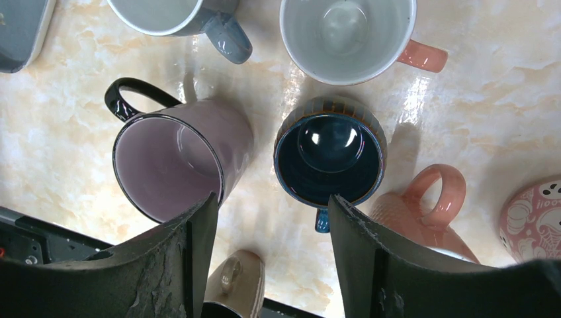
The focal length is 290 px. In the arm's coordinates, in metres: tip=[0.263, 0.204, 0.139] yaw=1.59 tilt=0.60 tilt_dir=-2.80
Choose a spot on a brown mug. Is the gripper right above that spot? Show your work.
Brown mug: pixel (421, 223)
Spot straight below the gripper: (302, 145)
Error right in the image ≈ 0.087 m
Error up in the image ≈ -0.028 m
Image right, in the arm's axes = (cos(yaw), sin(yaw)) = (cos(1.59), sin(1.59)) = (-0.019, 1.000)
Image up, in the arm's axes = (-sin(yaw), cos(yaw)) = (-1.000, -0.019)
Move = error right × image right + error up × image up = 0.087 × (-0.019, 1.000) + (-0.028) × (-1.000, -0.019) = (0.026, 0.088) m
Goal = tip + move = (0.263, 0.204) + (0.026, 0.088) = (0.289, 0.292) m
Length of the move = √(0.026² + 0.088²) = 0.092 m
Lined up (within 0.02 m)? 0.092 ≥ 0.02, so no
